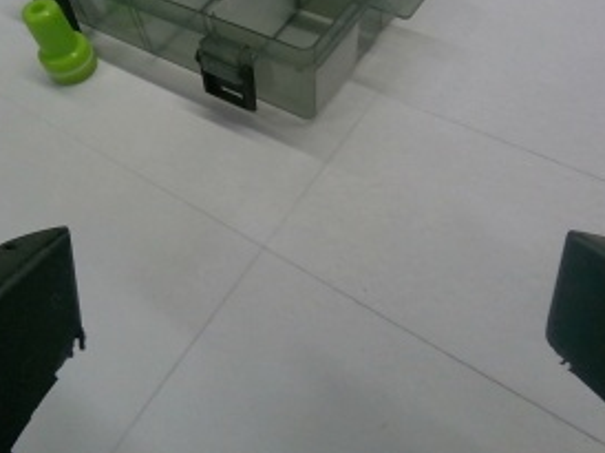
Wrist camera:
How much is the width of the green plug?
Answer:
21 mm
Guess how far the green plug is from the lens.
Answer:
236 mm
